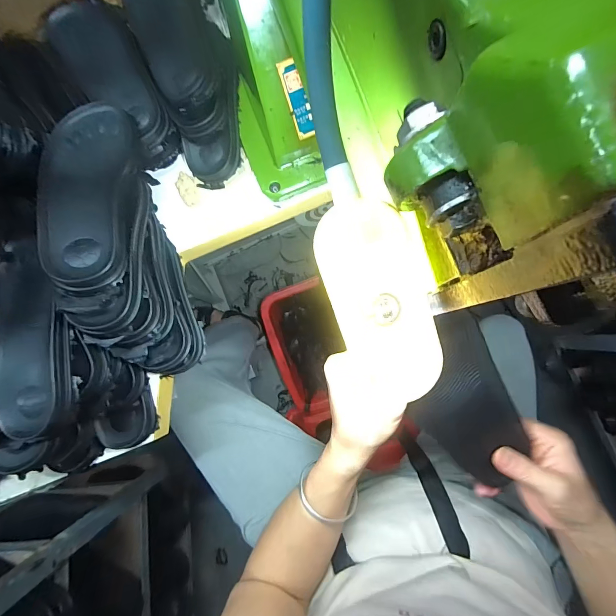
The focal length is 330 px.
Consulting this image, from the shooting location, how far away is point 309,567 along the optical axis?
33.1cm

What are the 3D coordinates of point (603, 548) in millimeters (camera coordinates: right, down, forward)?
(264, 215, 298)

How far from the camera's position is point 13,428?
0.313 metres

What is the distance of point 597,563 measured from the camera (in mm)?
302

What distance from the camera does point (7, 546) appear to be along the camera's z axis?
0.599m

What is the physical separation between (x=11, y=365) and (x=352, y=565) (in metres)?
0.390

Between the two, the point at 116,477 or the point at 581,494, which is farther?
the point at 116,477

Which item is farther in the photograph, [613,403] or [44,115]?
[613,403]

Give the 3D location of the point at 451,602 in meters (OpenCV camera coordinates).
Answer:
(0.110, 0.228, 0.257)

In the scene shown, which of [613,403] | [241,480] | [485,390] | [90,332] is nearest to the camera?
[485,390]

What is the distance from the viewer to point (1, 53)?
1.296ft

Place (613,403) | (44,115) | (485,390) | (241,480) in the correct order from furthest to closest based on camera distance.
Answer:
1. (613,403)
2. (241,480)
3. (44,115)
4. (485,390)

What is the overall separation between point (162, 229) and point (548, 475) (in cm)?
47.8

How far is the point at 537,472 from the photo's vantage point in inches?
11.67

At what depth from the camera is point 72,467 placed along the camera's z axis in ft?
1.269

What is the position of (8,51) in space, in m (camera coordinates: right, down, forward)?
(-0.361, -0.308, 0.401)

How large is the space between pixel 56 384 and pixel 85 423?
84mm

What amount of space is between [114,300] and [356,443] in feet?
0.832

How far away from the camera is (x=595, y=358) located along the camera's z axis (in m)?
0.866

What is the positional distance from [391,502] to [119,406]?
1.109 ft

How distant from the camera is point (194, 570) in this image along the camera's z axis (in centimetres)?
101.4

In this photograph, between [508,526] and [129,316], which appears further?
[508,526]

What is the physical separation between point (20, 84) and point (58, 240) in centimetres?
24.1
